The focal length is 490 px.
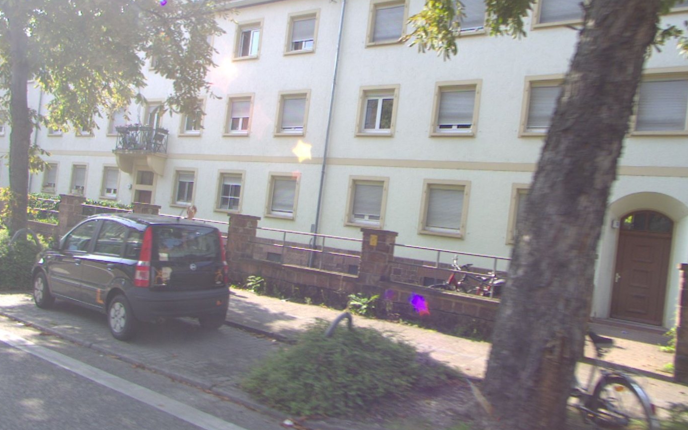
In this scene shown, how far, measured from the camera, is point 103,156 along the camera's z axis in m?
24.5

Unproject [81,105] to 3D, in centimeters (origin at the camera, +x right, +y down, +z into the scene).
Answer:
(-635, -255, 1197)

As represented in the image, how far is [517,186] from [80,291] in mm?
11536

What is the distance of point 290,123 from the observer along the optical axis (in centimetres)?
1888

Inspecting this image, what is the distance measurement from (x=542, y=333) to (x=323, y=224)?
45.1 ft

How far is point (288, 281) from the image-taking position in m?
10.6

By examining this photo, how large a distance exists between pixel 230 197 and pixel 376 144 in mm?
6825

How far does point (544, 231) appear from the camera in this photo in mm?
3984

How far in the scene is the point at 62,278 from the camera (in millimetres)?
6901

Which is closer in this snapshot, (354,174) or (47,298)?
(47,298)

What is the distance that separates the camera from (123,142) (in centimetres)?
2264

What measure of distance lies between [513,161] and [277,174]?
28.4 feet

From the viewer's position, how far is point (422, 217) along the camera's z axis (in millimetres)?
15584

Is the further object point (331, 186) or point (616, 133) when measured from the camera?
point (331, 186)

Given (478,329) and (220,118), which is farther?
(220,118)

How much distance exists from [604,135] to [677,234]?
10.9 m

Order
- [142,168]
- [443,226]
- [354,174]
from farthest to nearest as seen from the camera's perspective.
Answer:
[142,168] > [354,174] > [443,226]

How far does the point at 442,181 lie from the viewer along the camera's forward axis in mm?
15339

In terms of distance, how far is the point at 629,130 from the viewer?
3925 millimetres

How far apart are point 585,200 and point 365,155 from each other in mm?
13141

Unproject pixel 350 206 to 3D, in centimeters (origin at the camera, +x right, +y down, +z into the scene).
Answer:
(22, -29, 1700)

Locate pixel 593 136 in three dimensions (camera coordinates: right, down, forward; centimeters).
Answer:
(195, -59, 391)

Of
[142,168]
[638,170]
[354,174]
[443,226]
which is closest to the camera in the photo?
[638,170]
